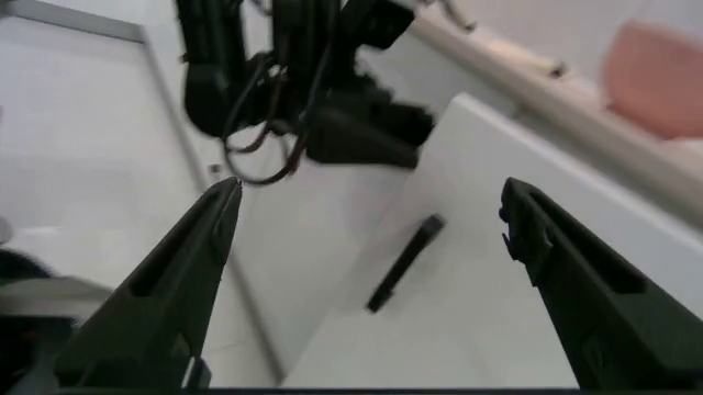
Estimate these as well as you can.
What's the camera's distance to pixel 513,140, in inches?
about 11.4 inches
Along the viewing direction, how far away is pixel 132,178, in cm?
about 109.4 centimeters
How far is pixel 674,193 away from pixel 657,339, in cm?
about 21.9 centimeters
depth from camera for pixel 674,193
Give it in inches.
about 8.7 inches
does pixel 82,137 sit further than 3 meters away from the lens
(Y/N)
N
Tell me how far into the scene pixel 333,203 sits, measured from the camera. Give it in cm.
about 57.7 centimeters
